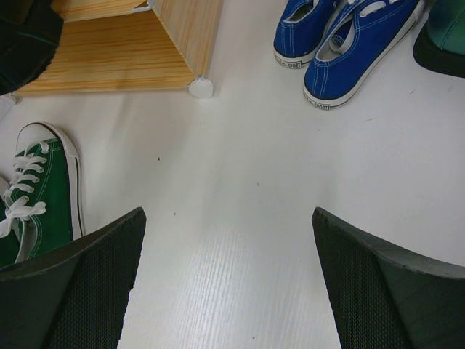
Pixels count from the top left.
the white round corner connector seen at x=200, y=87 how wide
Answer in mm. 37 mm.
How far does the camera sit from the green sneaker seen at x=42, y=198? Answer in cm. 38.8 cm.
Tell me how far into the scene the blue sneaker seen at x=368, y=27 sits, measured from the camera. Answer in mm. 341 mm.
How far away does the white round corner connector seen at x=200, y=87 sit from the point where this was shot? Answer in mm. 415 mm.
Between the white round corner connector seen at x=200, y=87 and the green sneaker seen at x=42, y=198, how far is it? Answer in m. 0.270 m.
